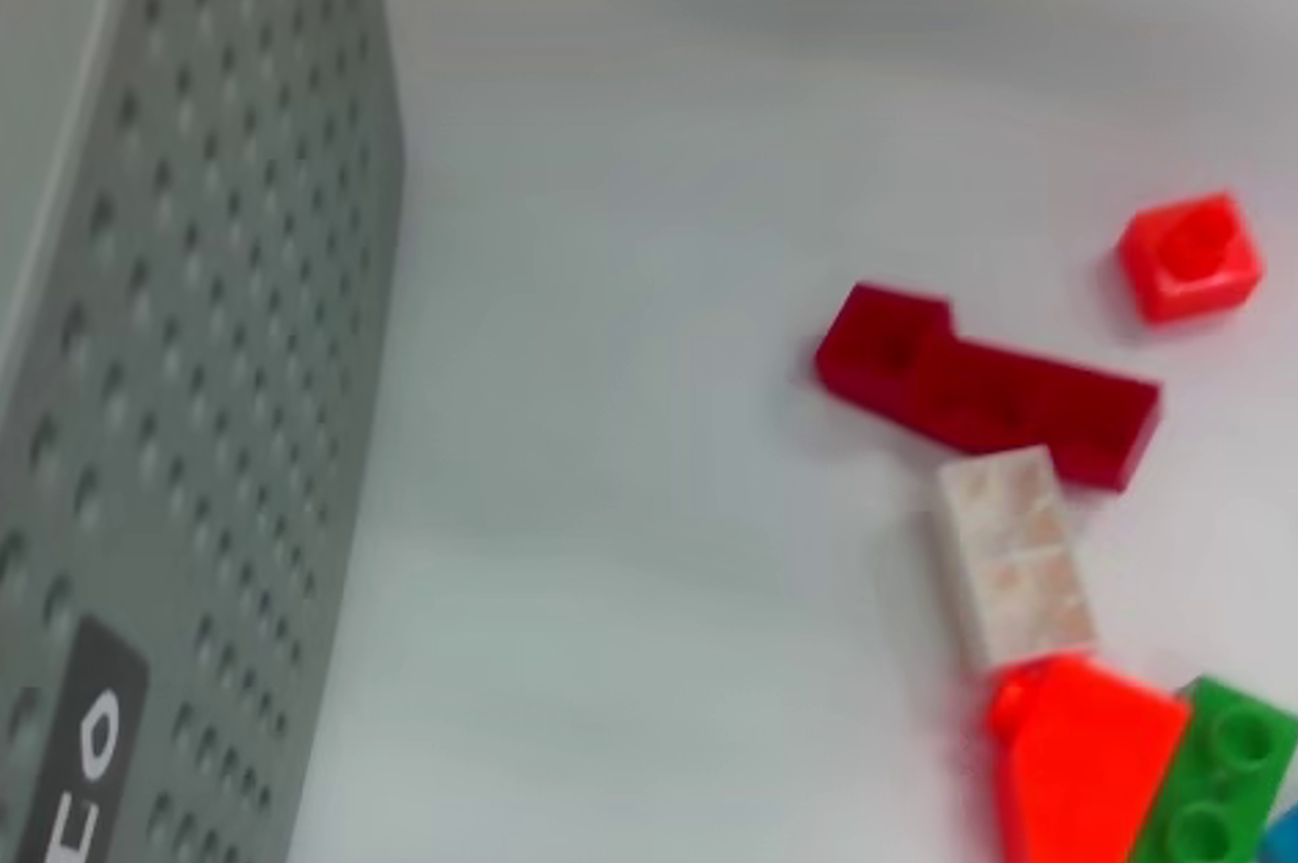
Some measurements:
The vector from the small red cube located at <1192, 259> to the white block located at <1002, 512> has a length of 53 mm.
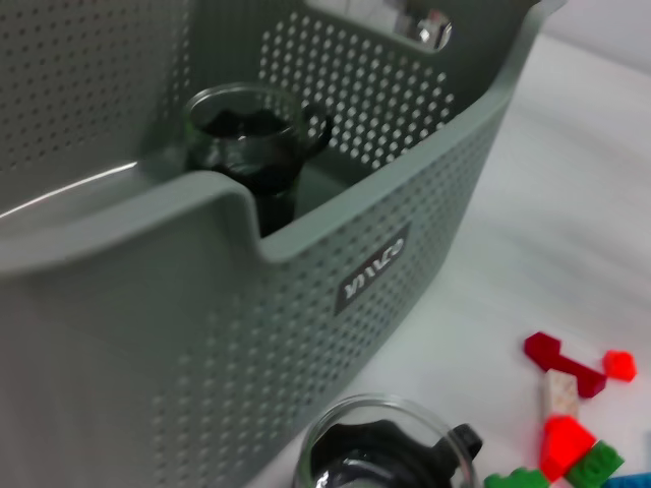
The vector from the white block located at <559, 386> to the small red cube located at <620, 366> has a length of 54 mm.
